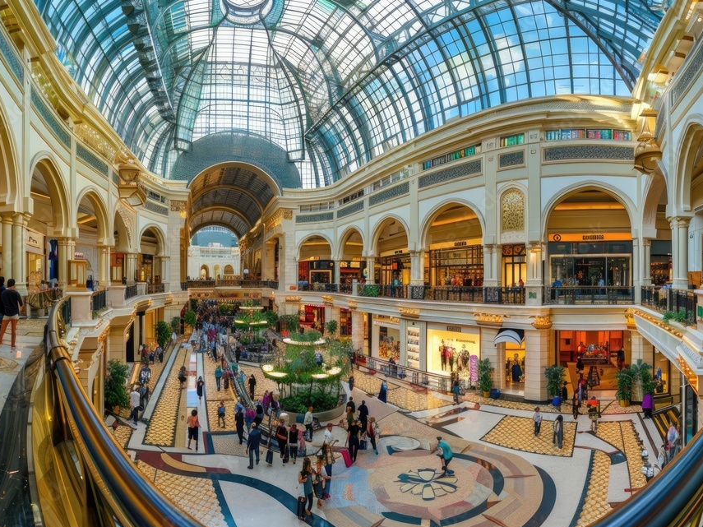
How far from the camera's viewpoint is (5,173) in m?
9.29

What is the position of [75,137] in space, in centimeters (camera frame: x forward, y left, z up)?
(1521, 896, 409)

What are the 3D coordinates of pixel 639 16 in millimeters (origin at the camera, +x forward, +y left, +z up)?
(14166, -8964, 7705)

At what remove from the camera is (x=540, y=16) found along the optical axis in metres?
17.5

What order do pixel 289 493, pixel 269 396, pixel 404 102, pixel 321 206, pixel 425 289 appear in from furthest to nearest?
pixel 321 206 → pixel 404 102 → pixel 425 289 → pixel 269 396 → pixel 289 493

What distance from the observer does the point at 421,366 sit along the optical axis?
2055 centimetres

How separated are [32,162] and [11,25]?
2.89 m

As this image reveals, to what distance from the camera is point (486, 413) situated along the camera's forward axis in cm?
1563

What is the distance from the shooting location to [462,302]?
1855 cm

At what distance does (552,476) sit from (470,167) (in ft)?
40.6

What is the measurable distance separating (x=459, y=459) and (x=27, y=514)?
11.5m

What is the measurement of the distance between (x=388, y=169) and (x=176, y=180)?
17.5 m

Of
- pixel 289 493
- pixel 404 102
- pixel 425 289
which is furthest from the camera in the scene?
pixel 404 102

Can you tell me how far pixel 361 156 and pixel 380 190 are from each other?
5.68 m

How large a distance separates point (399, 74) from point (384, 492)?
66.9 ft

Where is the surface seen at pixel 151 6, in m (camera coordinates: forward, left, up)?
(19.18, 8.22, 10.60)

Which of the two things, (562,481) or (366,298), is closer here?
(562,481)

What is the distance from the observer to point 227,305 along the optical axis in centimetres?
3911

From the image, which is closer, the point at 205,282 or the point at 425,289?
the point at 425,289

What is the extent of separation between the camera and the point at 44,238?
19.9 metres

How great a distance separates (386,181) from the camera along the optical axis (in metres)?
25.0

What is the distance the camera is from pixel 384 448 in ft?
41.0
